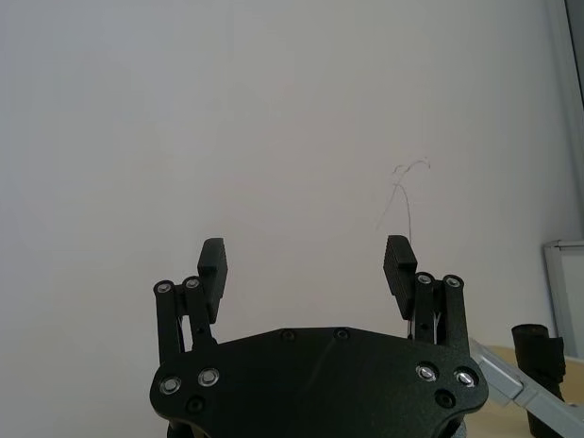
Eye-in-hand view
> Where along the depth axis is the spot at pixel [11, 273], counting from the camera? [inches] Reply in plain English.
The distance from the camera to the spot at pixel [11, 273] is 13.1 in.
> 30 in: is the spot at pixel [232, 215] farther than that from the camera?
No.
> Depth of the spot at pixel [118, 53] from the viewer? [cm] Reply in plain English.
Relative to the camera, the spot at pixel [118, 53] sits at a depth of 39.5 cm.
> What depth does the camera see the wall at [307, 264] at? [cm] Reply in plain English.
In this image, the depth of the wall at [307, 264] is roughly 52.7 cm.
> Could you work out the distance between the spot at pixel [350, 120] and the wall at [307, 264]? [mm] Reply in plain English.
The distance separating the spot at pixel [350, 120] and the wall at [307, 264] is roughly 242 mm.
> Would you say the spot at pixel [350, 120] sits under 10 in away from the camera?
No.
